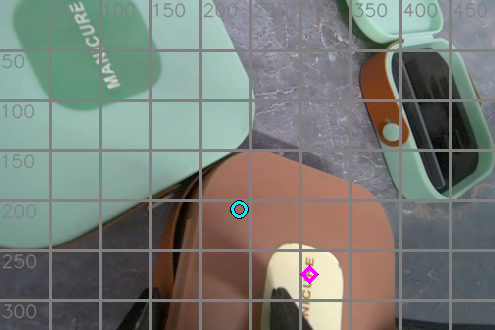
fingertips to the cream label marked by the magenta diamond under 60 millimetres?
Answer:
yes
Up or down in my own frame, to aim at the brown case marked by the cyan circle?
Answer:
up
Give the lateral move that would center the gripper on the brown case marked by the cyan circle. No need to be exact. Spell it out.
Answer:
ten millimetres right
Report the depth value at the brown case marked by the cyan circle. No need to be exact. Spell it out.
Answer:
ninety-seven millimetres
